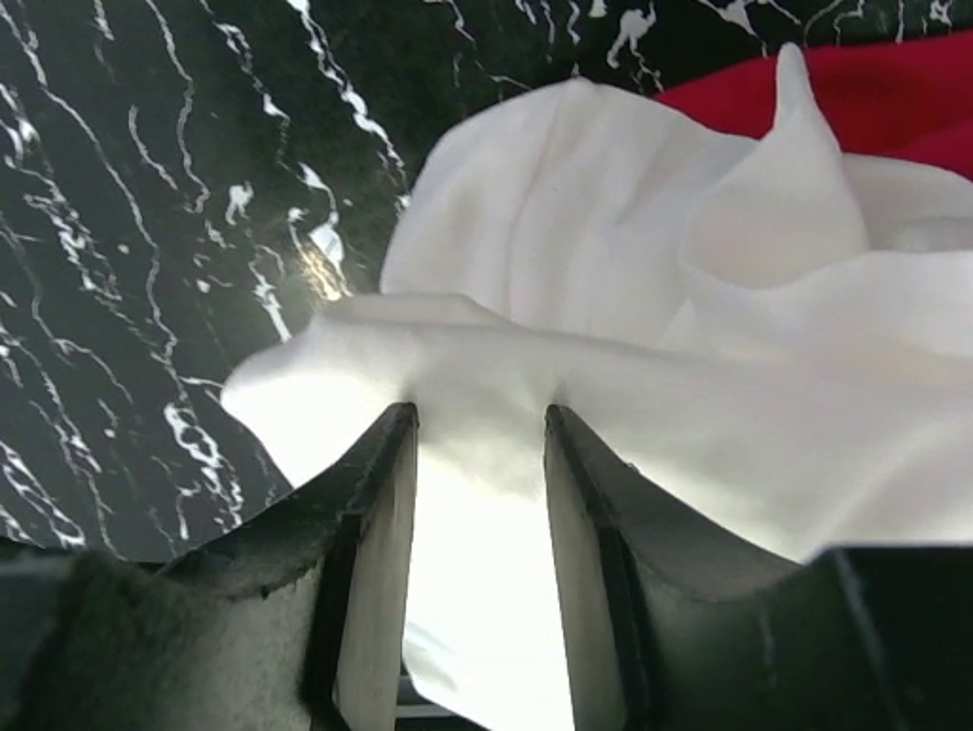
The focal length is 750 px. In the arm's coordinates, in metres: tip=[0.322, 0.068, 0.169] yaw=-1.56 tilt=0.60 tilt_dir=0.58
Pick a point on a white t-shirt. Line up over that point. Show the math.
White t-shirt: pixel (630, 259)
Going straight down, the gripper lands at: (496, 394)
Offset right in the image ≈ 0.020 m
Offset up in the image ≈ 0.021 m
Image right, in the arm's axes = (cos(yaw), sin(yaw)) = (cos(-1.56), sin(-1.56)) = (0.011, -1.000)
Image up, in the arm's axes = (-sin(yaw), cos(yaw)) = (1.000, 0.011)
Move = offset right × image right + offset up × image up = 0.020 × (0.011, -1.000) + 0.021 × (1.000, 0.011) = (0.021, -0.020) m
Goal = tip + move = (0.322, 0.068) + (0.021, -0.020) = (0.343, 0.048) m
Distance to move = √(0.021² + (-0.020)²) = 0.029 m
Lined up before moving (within 0.02 m)? 0.029 ≥ 0.02, so no
